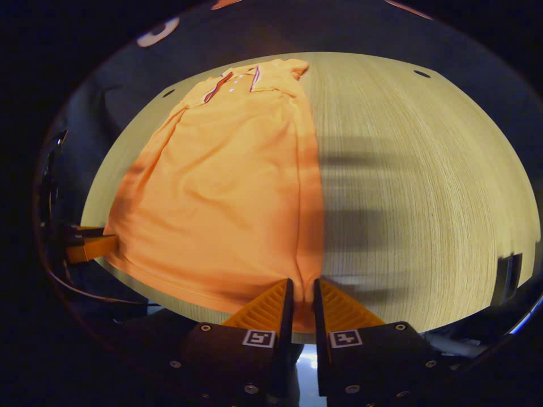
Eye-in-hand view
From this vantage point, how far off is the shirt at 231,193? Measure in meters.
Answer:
I'd estimate 0.180 m.
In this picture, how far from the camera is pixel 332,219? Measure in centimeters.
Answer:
The camera is 14.7 cm from pixel 332,219.
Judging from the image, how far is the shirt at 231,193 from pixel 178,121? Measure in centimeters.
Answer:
About 23.7 cm.
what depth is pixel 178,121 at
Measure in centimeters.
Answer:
Roughly 27.8 cm.
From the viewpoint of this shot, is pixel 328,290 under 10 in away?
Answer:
Yes
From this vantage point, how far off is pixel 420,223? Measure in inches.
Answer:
Around 4.8 in.
